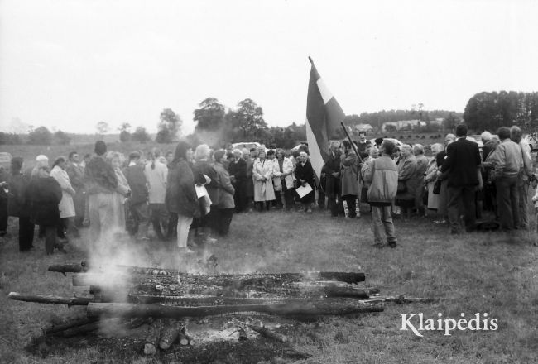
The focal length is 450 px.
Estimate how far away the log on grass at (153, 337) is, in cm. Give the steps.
Edges: (155, 319), (149, 355)
Actual size ~ 39.9 cm
Apparent size = sqrt((155 - 149)**2 + (355 - 319)**2) = 36 px
Distance = focal length * actual size / apparent size = 450 * 39.9 / 36 = 498.8 cm
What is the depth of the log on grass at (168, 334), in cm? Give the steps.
Edges: (175, 319), (164, 350)
Actual size ~ 34.7 cm
Apparent size = sqrt((175 - 164)**2 + (350 - 319)**2) = 33 px
Distance = focal length * actual size / apparent size = 450 * 34.7 / 33 = 473.2 cm
